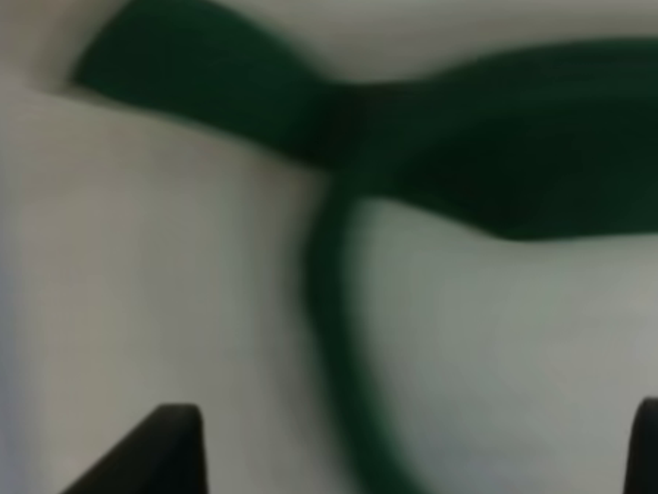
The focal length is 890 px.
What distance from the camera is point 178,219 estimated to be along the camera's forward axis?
0.253m

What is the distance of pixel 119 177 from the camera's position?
0.255m

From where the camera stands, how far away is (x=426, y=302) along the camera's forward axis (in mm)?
256

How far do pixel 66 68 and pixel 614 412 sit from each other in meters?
0.185

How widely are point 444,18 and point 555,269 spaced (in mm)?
77

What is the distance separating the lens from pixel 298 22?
0.246 m

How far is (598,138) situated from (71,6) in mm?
149

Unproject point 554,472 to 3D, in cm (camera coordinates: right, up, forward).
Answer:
(6.7, -6.7, 26.2)

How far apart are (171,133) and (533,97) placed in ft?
0.329

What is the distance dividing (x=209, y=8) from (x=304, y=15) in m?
0.026

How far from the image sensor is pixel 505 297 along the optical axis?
25.5 centimetres

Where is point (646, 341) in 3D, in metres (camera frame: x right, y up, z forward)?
(0.093, -0.028, 0.256)

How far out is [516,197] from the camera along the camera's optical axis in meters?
0.246

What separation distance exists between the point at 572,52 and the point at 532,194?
0.040m

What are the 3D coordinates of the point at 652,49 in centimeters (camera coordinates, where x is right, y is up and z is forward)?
(8.9, 5.4, 24.0)

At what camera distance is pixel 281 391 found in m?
0.259

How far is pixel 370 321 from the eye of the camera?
0.258 metres

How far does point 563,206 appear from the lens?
0.245m
